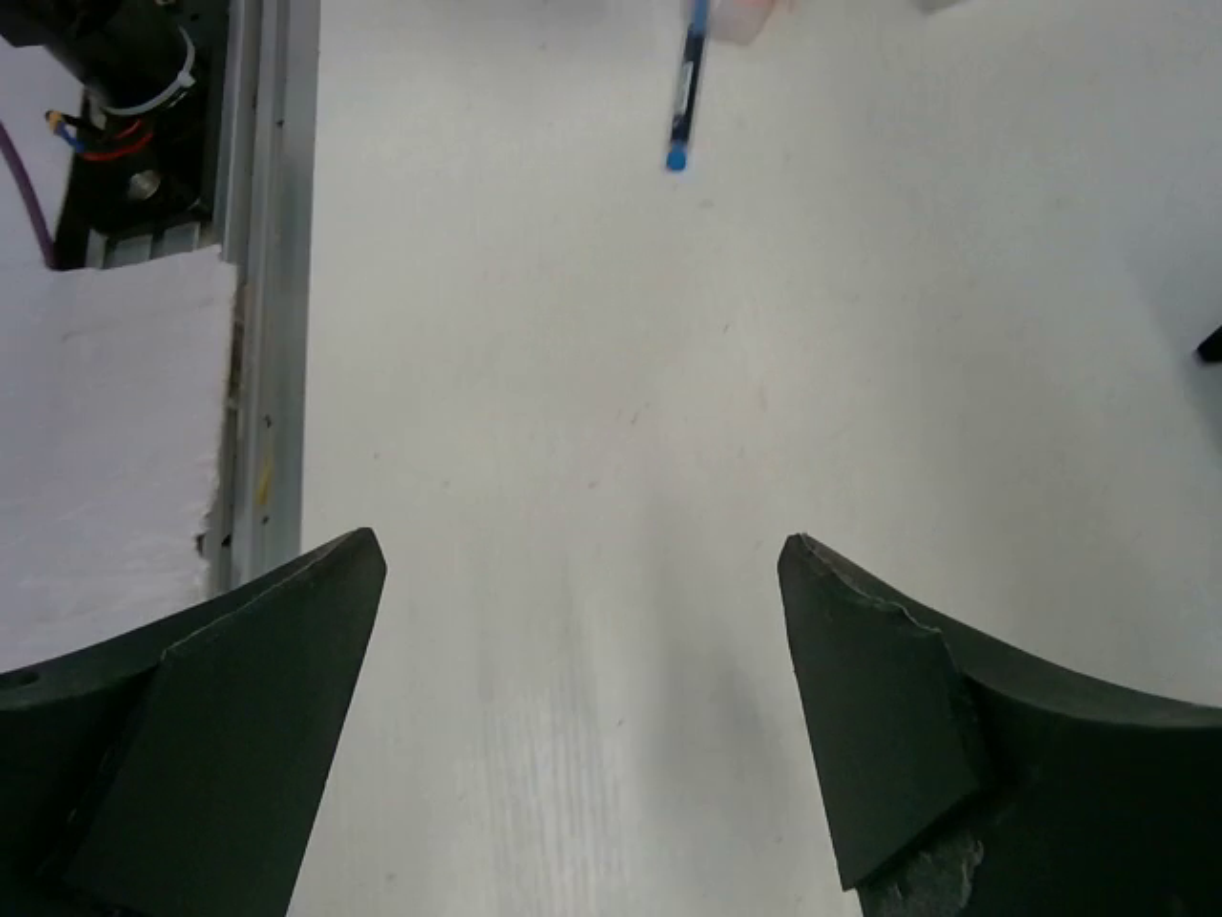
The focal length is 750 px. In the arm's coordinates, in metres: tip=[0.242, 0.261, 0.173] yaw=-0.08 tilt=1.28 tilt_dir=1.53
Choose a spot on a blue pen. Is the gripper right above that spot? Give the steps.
Blue pen: pixel (694, 48)
Spot straight below the gripper: (647, 659)
Gap right in the picture ≈ 0.029 m
Gap up in the picture ≈ 0.297 m
Picture right, in the arm's axes = (cos(yaw), sin(yaw)) = (cos(-0.08), sin(-0.08)) = (0.997, -0.080)
Picture up, in the arm's axes = (-sin(yaw), cos(yaw)) = (0.080, 0.997)
Move = gap right * picture right + gap up * picture up = 0.029 * (0.997, -0.080) + 0.297 * (0.080, 0.997) = (0.053, 0.294) m
Goal = tip + move = (0.242, 0.261) + (0.053, 0.294) = (0.295, 0.555) m
Length of the move = sqrt(0.053^2 + 0.294^2) = 0.299 m
Lined up (within 0.02 m)? 0.299 >= 0.02, so no
